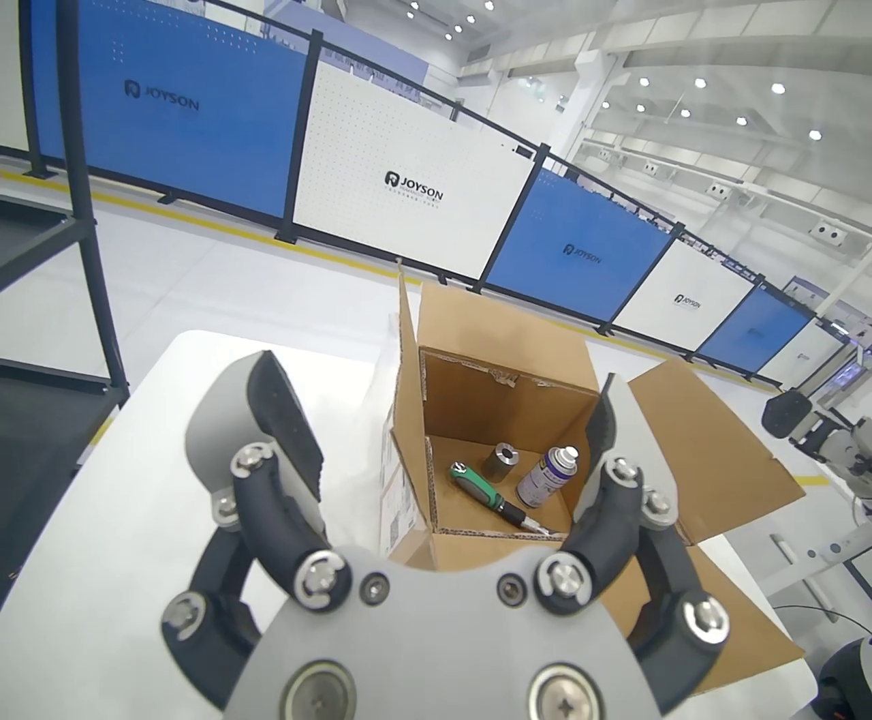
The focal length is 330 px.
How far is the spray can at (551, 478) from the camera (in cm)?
43.0
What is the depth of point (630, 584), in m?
0.249
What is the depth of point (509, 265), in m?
2.696
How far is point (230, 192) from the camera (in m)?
2.052
